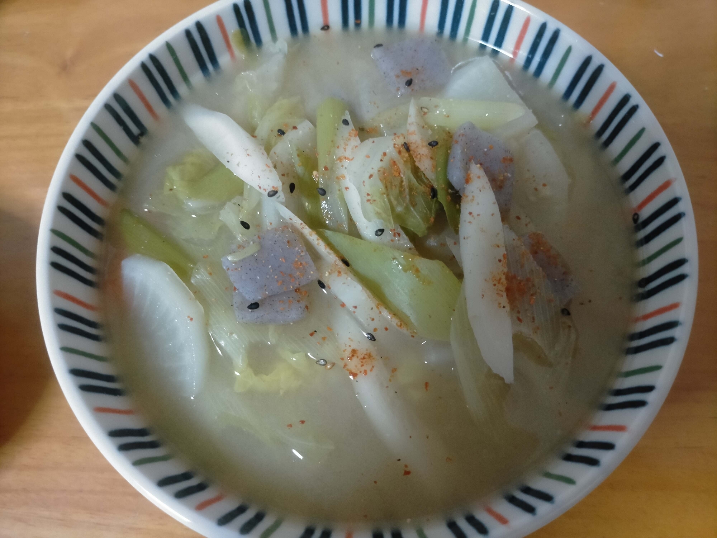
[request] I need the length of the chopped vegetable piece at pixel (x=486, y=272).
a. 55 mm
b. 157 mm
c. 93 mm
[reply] a
